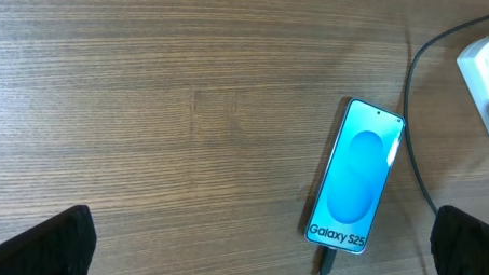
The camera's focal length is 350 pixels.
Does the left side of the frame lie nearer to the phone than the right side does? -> No.
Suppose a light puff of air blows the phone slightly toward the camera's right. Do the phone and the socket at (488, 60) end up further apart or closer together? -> Closer together.
